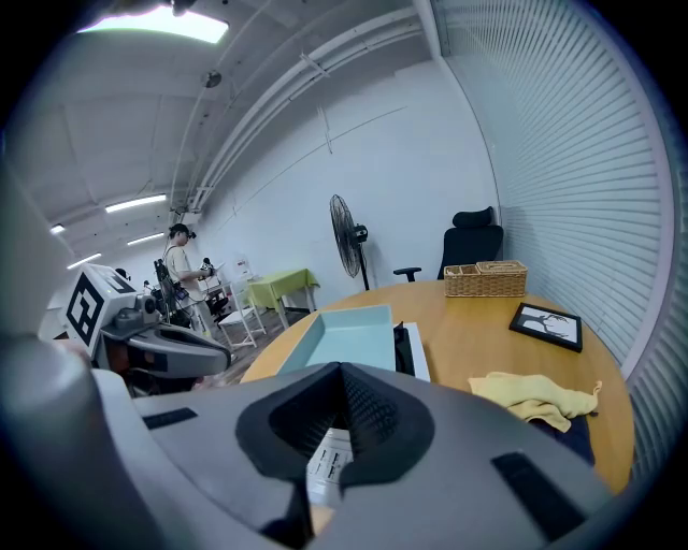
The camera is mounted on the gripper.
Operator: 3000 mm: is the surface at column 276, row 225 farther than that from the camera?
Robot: no
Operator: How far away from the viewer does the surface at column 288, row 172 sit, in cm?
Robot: 174 cm
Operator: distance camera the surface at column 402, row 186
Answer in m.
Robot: 1.25 m
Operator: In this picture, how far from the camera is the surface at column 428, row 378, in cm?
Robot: 19 cm
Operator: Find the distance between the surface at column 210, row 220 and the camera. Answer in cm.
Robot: 306 cm
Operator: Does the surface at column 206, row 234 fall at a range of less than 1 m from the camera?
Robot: no
